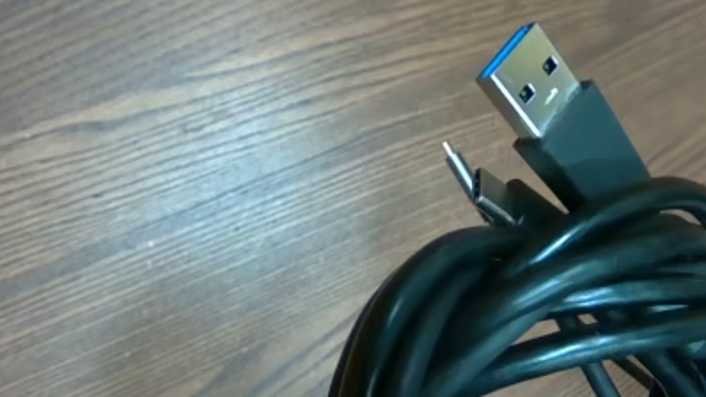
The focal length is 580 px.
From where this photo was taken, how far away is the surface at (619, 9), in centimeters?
43.6 centimeters.

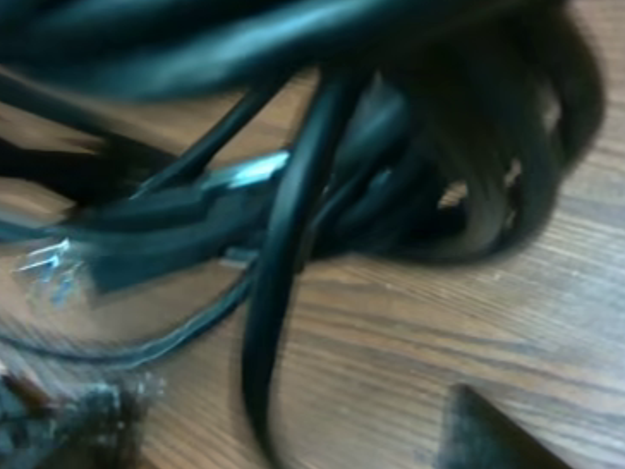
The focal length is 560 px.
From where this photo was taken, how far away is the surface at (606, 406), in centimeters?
29.6 centimeters.

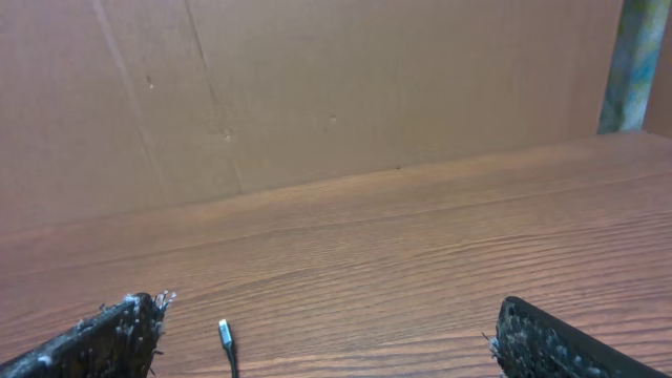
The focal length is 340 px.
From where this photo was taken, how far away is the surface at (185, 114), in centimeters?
59.0 centimeters.

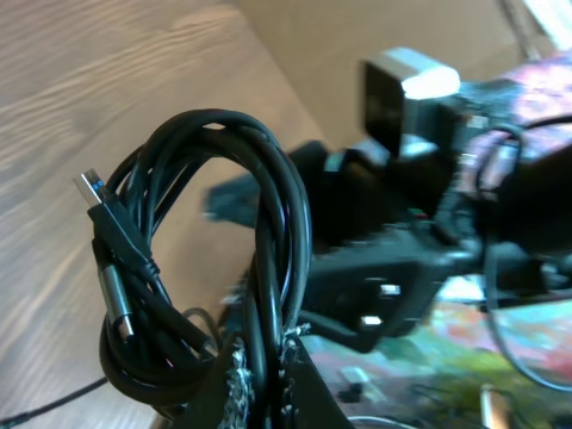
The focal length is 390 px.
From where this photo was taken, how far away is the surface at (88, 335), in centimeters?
40.3 centimeters.

